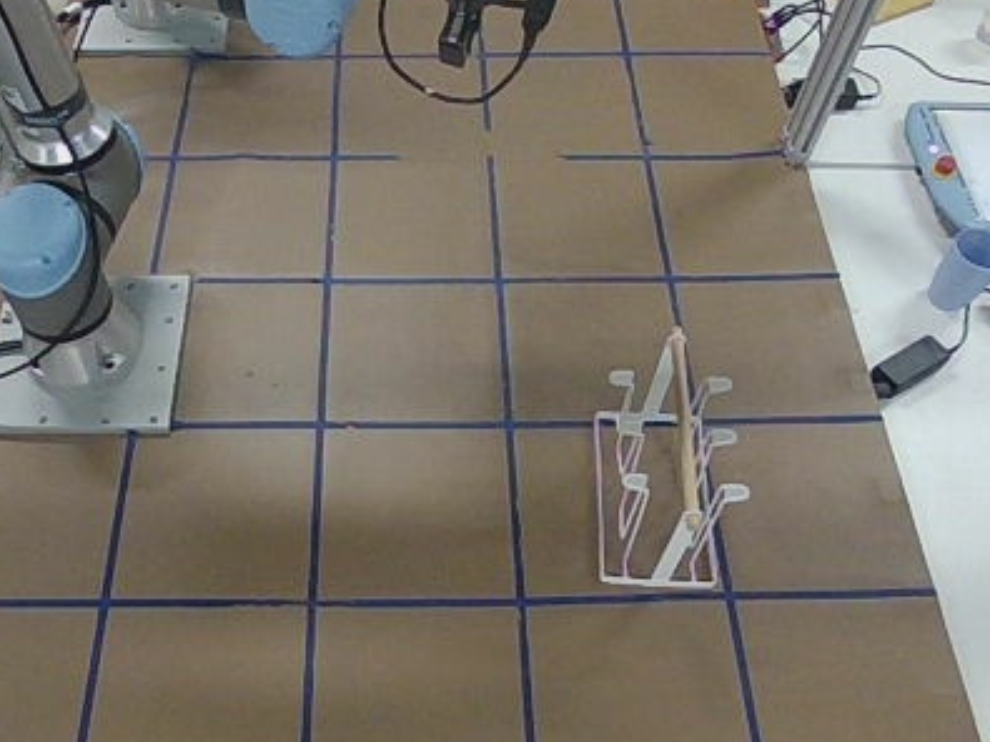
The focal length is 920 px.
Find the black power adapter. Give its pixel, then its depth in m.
(911, 364), 1.288 m
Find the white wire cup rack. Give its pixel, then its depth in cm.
(657, 505), 111.7 cm
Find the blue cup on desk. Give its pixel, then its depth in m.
(971, 264), 1.297 m
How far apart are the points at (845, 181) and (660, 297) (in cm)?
47.9
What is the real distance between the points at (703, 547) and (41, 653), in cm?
76.4
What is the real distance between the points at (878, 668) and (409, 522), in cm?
54.7
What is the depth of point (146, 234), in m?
1.34
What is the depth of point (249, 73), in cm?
151.3
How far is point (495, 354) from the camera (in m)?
1.23
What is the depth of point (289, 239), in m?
1.34
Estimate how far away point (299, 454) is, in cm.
115.8
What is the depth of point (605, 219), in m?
1.35
